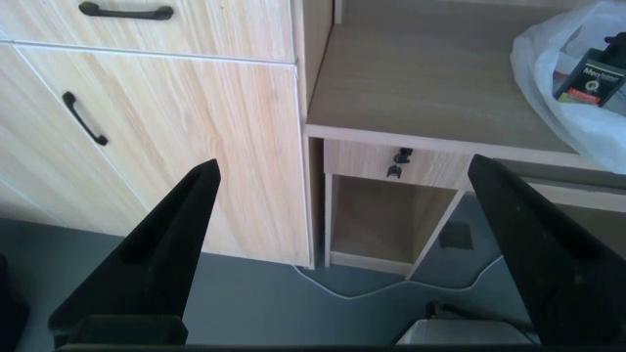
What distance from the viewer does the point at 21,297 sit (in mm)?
1115

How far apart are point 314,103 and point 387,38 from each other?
265mm

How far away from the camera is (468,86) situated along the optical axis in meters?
0.598

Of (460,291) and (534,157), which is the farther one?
(460,291)

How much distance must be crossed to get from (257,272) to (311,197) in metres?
0.549

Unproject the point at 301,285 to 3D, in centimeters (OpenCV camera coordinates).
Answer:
(-3.4, 36.3, 111.8)

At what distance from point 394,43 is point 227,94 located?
384mm

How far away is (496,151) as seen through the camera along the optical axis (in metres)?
0.515

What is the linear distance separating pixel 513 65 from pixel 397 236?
2.008 ft

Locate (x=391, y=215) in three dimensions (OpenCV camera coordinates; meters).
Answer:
(0.274, 0.120, 1.101)

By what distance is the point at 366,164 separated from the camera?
1.996 ft

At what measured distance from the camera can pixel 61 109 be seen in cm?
62.8

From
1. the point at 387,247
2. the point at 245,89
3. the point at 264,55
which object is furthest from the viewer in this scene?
the point at 387,247

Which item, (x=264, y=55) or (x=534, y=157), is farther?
(x=534, y=157)

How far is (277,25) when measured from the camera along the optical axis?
411mm

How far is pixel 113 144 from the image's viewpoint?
0.689 m

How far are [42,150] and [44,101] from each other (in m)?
0.219

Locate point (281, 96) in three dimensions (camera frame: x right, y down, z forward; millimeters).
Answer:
(-48, -132, 503)

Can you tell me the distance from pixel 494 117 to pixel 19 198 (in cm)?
137.3

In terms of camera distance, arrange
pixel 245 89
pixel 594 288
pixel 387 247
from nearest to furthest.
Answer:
pixel 594 288
pixel 245 89
pixel 387 247

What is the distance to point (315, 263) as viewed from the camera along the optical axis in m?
1.071

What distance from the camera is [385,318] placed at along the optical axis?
1.045m

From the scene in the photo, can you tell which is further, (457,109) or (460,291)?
(460,291)
